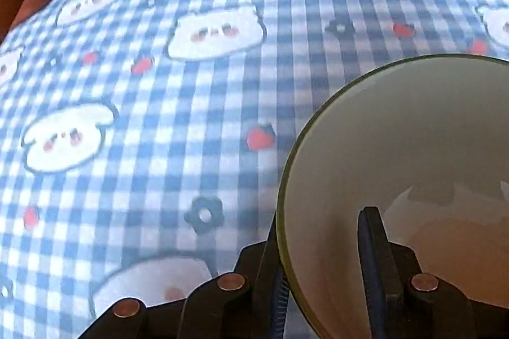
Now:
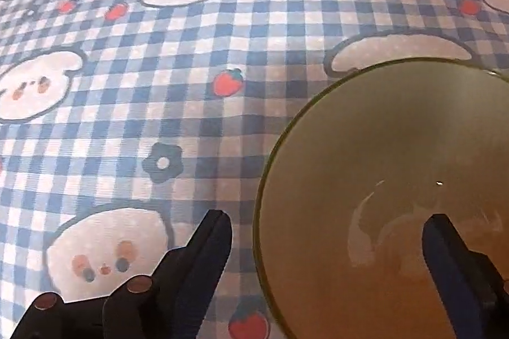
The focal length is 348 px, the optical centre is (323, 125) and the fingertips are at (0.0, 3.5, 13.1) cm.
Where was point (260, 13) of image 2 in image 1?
[285, 66]
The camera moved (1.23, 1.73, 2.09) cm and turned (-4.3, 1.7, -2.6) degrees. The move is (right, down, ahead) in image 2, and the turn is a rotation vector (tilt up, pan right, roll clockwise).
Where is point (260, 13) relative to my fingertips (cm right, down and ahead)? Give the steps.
Same point in image 1: (285, 66)
Lens distortion: too large to triangulate
Estimated depth ≈ 27.6 cm
Right of the camera ≈ -5.2 cm
Down from the camera ≈ -9.4 cm
Offset = (right, down, depth) - fingertips = (-5.2, -9.4, 27.6) - (0.0, 3.5, 13.1) = (-5.2, -12.9, 14.5) cm
If I closed now, would that point be between the fingertips? no
